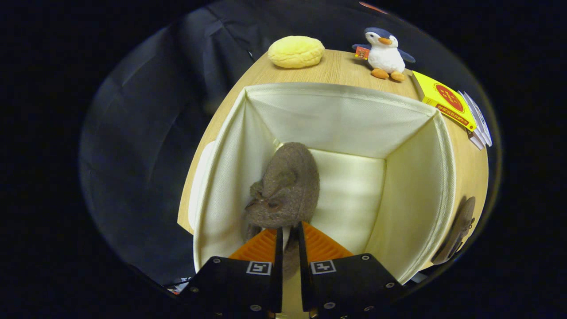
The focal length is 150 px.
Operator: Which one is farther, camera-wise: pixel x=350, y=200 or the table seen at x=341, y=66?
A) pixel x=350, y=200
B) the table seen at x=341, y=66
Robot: B)
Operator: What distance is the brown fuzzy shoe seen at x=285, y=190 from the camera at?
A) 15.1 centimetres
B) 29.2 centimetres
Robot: A)
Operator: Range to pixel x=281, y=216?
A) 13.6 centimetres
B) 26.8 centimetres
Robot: A)
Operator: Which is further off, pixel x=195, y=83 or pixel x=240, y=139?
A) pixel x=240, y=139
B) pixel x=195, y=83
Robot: B)
